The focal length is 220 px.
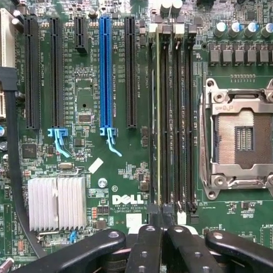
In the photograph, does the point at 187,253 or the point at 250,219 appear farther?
the point at 250,219

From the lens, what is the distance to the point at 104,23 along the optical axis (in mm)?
181

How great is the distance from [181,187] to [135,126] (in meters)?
0.064

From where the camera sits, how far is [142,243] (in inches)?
3.70

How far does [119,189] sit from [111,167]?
0.020 m

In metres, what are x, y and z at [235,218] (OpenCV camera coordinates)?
(0.085, 0.070, 0.188)

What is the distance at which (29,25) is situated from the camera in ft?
0.600

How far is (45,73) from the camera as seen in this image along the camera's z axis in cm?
18.9

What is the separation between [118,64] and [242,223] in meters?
0.172

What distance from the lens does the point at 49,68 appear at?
18.8cm

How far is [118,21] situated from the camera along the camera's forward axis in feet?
0.622

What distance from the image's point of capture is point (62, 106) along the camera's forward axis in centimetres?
18.7

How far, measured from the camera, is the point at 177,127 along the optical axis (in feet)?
0.610

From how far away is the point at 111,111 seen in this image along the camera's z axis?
0.601 feet

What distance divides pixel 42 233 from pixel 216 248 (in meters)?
0.150

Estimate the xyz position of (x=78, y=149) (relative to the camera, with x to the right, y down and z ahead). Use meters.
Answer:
(-0.049, 0.011, 0.189)

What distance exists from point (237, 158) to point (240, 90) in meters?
0.057

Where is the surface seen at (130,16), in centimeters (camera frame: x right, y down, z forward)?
(-0.5, -9.6, 17.9)

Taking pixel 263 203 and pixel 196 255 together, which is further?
pixel 263 203

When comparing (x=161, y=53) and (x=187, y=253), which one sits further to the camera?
(x=161, y=53)

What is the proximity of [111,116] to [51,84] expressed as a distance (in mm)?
56
